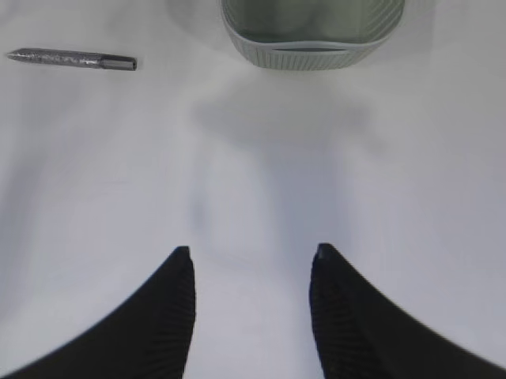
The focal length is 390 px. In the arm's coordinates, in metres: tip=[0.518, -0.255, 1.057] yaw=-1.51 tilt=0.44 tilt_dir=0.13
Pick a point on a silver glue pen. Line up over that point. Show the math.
Silver glue pen: at (71, 58)
Spot straight below the gripper: (254, 203)
Offset right in the image ≈ -0.183 m
Offset up in the image ≈ 0.147 m
Image right, in the arm's axes = (cos(yaw), sin(yaw)) = (cos(-1.51), sin(-1.51)) = (0.061, -0.998)
Image up, in the arm's axes = (-sin(yaw), cos(yaw)) = (0.998, 0.061)
Move = offset right × image right + offset up × image up = -0.183 × (0.061, -0.998) + 0.147 × (0.998, 0.061) = (0.136, 0.192) m
Goal = tip + move = (0.518, -0.255) + (0.136, 0.192) = (0.654, -0.063) m
Length of the move = √(0.136² + 0.192²) = 0.235 m
Lined up before the move (within 0.02 m)? 0.235 ≥ 0.02, so no
